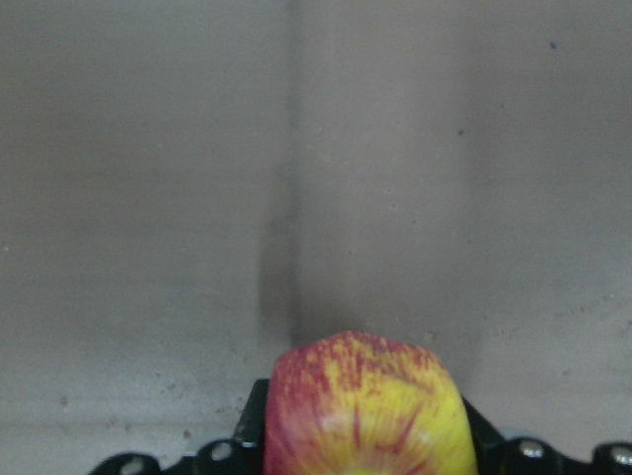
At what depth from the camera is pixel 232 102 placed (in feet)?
0.545

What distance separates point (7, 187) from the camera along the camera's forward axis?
165mm

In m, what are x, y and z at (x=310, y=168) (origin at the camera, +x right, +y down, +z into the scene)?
(-0.002, -0.025, 0.168)

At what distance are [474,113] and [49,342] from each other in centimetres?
17.6

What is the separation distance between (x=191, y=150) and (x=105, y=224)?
4.1 centimetres

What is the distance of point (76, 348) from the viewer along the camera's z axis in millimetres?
168

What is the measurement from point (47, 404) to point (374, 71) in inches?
6.70

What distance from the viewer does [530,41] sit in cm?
16.9

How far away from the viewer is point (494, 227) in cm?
17.1

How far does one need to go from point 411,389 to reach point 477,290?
0.069 meters

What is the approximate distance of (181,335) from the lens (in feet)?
0.553

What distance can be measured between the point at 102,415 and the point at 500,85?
190 millimetres

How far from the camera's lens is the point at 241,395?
17.0 centimetres

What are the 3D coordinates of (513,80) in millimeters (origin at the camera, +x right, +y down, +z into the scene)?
(73, -58, 169)

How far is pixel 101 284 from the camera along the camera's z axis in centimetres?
16.7

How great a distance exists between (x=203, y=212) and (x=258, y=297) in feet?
0.121

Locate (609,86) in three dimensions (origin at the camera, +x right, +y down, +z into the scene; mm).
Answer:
(110, -56, 171)

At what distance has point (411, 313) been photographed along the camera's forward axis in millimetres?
171
